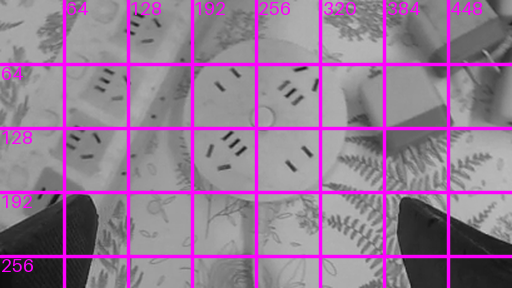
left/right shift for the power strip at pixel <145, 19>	left 65 millimetres
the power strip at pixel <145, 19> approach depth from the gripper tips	186 millimetres
